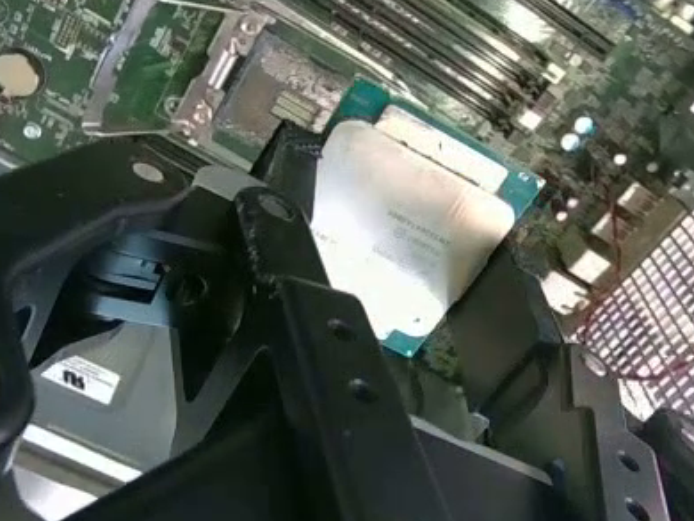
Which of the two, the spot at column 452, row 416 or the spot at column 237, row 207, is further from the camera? spot at column 452, row 416
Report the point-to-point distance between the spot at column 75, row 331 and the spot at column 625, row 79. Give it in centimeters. 28.3
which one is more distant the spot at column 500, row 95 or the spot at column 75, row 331 spot at column 500, row 95
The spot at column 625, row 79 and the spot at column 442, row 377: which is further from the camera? spot at column 442, row 377
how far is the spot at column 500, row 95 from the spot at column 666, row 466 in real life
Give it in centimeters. 23.0
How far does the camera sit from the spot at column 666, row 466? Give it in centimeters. 11.0
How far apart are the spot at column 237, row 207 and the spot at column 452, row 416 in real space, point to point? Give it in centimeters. 26.1
